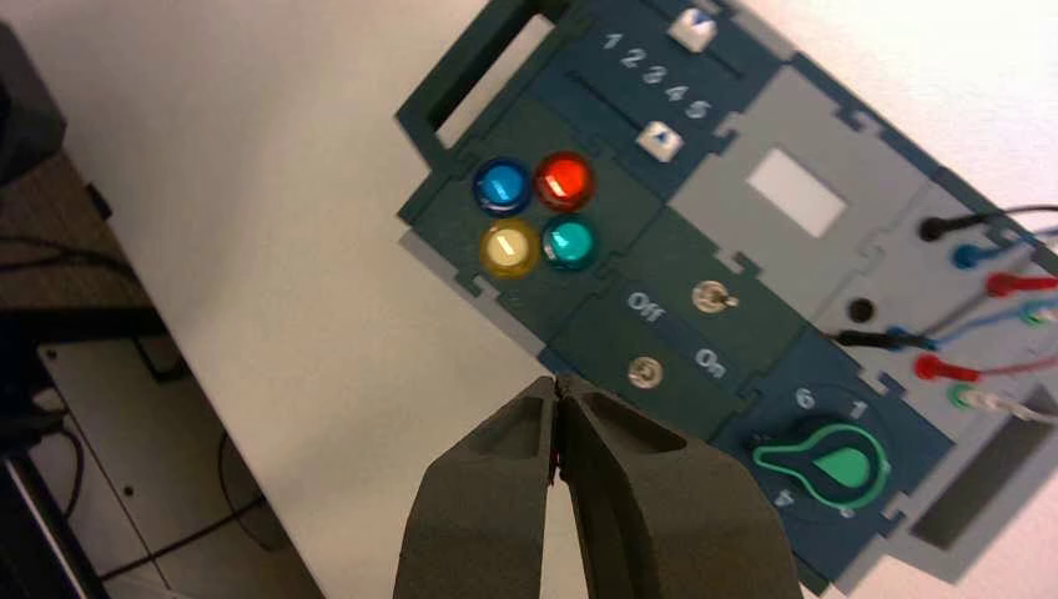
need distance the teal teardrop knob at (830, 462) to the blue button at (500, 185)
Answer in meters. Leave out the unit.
0.217
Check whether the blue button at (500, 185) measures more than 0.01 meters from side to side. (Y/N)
Y.
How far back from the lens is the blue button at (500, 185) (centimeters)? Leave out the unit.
28.0
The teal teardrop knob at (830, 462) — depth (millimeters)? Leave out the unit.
260
